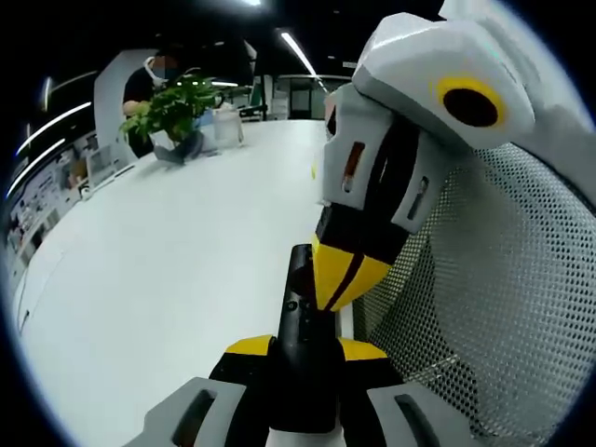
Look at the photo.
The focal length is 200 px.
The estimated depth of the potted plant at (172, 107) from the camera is 37.9 cm.
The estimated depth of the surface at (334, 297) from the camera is 11.6 cm.
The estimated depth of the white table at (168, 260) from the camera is 18.0 cm.
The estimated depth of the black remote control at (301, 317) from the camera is 11.5 cm.
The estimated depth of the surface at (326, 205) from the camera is 10.0 cm.
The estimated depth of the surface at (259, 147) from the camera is 54.7 cm.
